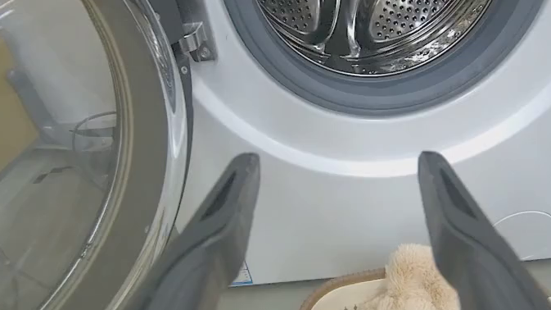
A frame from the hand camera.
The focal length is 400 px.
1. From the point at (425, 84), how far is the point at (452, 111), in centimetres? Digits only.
5.0
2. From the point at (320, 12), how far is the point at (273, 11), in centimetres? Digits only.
5.5
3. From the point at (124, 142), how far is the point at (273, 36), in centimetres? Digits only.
19.6
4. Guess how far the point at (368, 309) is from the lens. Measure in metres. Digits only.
0.463
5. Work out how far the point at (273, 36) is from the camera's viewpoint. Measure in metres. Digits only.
0.441
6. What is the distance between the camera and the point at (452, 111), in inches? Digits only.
18.0
